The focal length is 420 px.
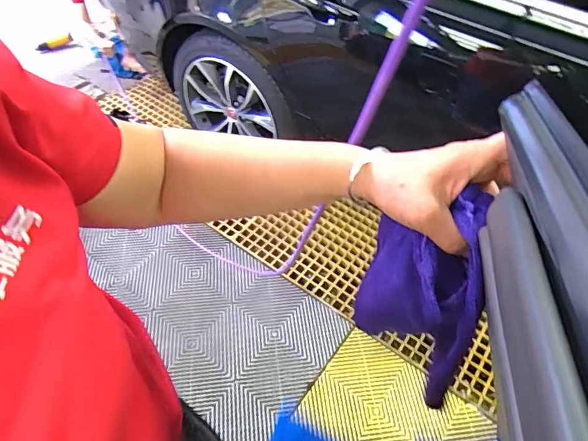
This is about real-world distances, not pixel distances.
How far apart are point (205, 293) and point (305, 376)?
1.585ft

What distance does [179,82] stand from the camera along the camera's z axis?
183.5 cm

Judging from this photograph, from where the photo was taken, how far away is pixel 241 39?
4.688 ft

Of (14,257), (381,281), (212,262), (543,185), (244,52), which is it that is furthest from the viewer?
(212,262)

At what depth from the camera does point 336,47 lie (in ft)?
5.025

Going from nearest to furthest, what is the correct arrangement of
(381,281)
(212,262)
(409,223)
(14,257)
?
(14,257) < (409,223) < (381,281) < (212,262)

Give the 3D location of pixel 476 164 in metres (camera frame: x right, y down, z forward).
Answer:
(0.128, -0.039, 0.295)

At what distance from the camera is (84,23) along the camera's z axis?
7.707ft

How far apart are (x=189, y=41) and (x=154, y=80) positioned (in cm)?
86.0

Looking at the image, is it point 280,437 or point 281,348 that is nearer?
point 280,437

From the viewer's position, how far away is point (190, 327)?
151.4 cm

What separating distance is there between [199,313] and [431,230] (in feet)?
4.508

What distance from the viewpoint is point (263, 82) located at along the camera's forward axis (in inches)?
59.61

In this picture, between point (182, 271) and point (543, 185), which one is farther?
point (182, 271)

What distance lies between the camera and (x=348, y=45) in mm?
1506

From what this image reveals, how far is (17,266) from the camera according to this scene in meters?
0.228

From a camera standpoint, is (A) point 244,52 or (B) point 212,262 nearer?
(A) point 244,52

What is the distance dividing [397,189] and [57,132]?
0.237 meters

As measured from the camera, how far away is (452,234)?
0.305 meters

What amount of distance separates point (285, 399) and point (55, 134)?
1.254 m

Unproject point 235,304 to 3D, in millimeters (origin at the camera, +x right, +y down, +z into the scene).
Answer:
(-212, 308, 1575)

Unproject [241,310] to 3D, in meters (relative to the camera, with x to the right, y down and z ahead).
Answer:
(-0.190, 0.328, 1.560)

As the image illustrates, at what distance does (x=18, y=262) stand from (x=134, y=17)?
196.6cm
